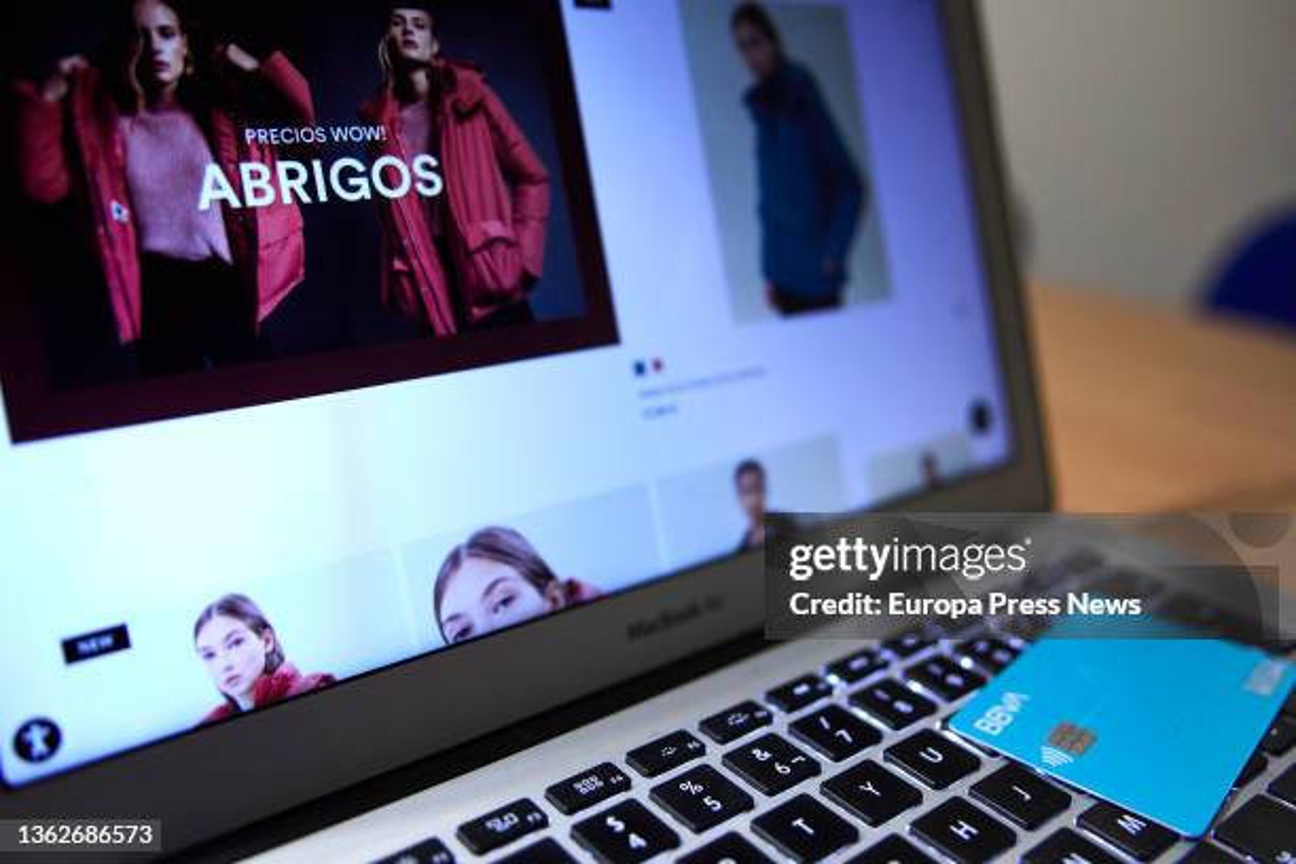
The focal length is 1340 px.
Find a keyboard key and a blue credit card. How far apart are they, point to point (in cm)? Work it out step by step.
Keyboard key: at (702, 799), depth ≈ 21.6 cm
Blue credit card: at (1136, 721), depth ≈ 23.9 cm
Difference in the image plane ≈ 7.9 cm
Depth difference = 23.9 - 21.6 = 2.3 cm
Total distance = sqrt(difference in the image plane^2 + depth difference^2) = sqrt(7.9^2 + 2.3^2) = 8.2 cm
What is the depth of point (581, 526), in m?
0.250
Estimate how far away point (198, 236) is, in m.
0.218
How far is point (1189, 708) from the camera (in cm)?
24.3
